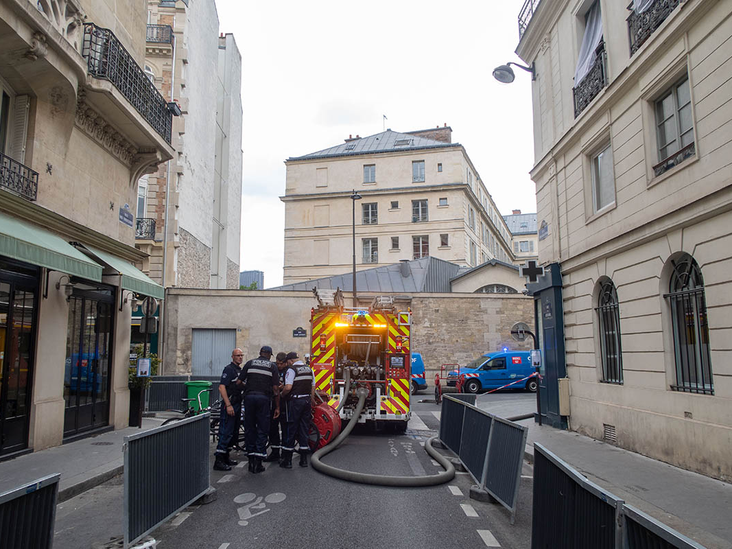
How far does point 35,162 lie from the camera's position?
954 cm

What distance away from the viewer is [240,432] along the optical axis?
10.1 metres

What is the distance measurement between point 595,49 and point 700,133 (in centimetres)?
443

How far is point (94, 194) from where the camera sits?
11.7m

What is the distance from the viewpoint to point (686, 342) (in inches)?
348

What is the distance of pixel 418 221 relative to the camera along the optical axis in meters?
48.6

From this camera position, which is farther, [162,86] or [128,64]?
[162,86]

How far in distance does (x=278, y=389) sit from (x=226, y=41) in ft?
118

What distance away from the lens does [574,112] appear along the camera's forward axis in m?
12.8

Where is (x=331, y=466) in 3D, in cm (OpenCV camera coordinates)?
(-53, 288, 840)

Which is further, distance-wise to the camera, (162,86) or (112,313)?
(162,86)

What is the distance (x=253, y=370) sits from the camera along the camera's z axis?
27.5ft

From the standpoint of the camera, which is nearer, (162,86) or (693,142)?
(693,142)

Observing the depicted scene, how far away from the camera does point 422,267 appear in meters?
37.8

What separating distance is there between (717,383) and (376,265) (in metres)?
41.4

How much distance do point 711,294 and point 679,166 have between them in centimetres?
208

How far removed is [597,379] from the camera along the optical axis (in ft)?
38.0

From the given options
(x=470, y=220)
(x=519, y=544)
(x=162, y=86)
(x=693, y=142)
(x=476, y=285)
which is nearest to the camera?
(x=519, y=544)

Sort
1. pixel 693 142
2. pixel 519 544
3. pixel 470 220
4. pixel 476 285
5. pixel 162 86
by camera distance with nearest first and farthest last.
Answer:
pixel 519 544
pixel 693 142
pixel 162 86
pixel 476 285
pixel 470 220

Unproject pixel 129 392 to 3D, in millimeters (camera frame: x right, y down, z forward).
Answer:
(-5501, 2751, 12974)

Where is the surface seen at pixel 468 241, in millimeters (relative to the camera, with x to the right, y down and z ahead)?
(8880, -2827, 48846)

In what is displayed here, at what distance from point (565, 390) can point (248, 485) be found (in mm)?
8051

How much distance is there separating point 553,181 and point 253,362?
9.22 m
